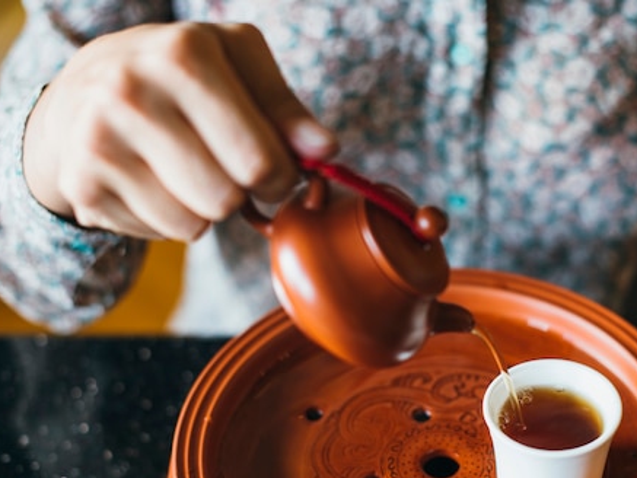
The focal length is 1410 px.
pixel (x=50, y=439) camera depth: 66.6cm
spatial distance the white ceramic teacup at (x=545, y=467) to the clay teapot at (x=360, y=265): 11.0cm
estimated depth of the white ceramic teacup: 54.5cm
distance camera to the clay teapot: 51.1cm
